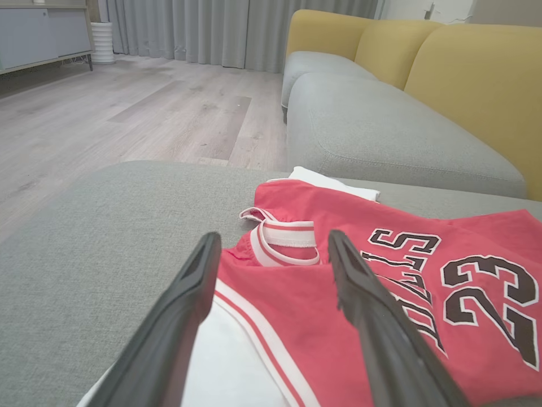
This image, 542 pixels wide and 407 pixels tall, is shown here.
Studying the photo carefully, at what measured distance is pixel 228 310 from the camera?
0.215 meters

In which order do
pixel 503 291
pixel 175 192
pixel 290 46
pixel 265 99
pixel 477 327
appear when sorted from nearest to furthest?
pixel 477 327 < pixel 503 291 < pixel 175 192 < pixel 265 99 < pixel 290 46

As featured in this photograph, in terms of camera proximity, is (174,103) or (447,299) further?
(174,103)

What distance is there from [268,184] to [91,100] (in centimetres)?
198.7

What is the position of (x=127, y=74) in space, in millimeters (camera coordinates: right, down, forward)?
(-1327, -1188, 2564)

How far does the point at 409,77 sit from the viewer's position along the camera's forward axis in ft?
4.904

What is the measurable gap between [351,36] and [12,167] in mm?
2636

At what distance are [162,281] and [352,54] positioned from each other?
2863 mm

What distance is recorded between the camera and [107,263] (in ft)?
0.819

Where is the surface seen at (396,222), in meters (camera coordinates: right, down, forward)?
(0.138, 0.021, 0.303)

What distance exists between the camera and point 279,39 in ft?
11.069

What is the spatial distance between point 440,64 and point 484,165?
31.44 inches

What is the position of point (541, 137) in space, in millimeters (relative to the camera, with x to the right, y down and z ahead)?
(706, -175, 693)

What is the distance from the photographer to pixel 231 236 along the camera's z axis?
0.291 meters

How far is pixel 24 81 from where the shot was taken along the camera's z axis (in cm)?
203.5

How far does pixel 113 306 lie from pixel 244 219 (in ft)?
0.507

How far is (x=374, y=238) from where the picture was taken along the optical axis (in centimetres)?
29.9

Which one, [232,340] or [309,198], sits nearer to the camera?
[232,340]

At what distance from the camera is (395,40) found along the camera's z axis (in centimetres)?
167.8

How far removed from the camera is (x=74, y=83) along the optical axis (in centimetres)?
211.6

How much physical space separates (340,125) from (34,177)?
3.624 ft

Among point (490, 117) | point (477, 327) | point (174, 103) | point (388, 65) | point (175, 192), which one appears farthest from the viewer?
point (174, 103)

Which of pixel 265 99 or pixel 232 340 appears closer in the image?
pixel 232 340
